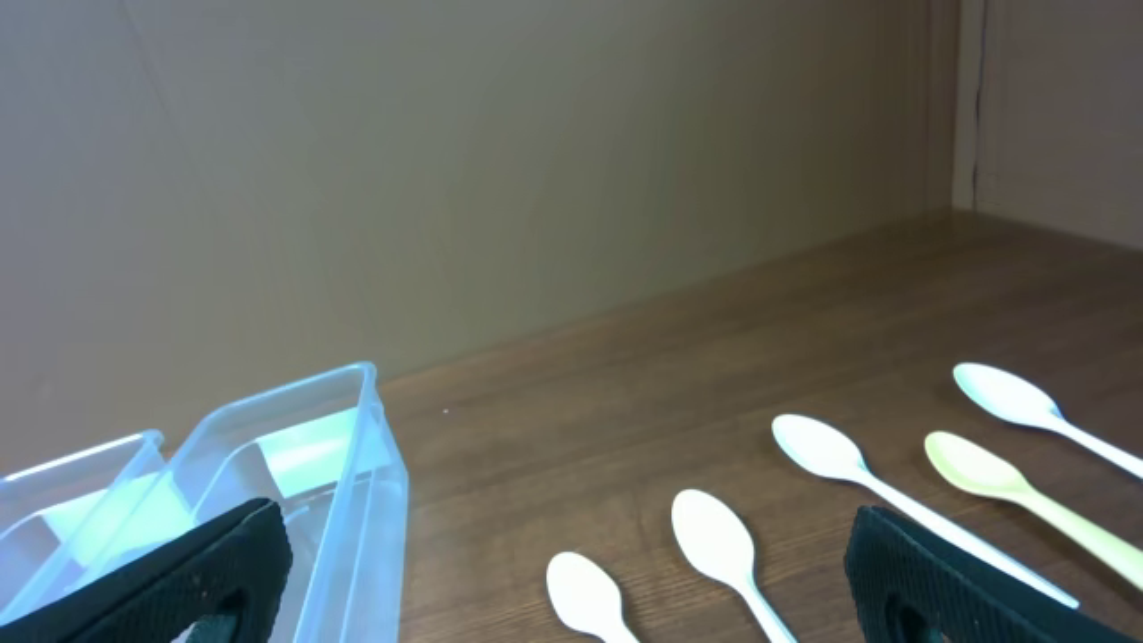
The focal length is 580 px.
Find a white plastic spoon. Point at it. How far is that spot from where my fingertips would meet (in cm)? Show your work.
Where the fingertips would meet: at (564, 532), depth ≈ 9.5 cm
White plastic spoon: at (584, 597), depth ≈ 30.6 cm
Forward = object depth - fingertip depth = 30.6 - 9.5 = 21.1 cm
Right of the fingertips ≈ 1.0 cm
Down from the fingertips ≈ 11.2 cm
Straight-line distance = sqrt(forward^2 + right^2 + down^2) = sqrt(21.1^2 + 1.0^2 + 11.2^2) = 23.9 cm
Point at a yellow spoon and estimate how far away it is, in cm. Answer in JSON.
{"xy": [970, 467], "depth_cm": 31.6}
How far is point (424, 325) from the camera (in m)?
0.62
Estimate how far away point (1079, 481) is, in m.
0.30
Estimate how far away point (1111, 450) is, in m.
0.31
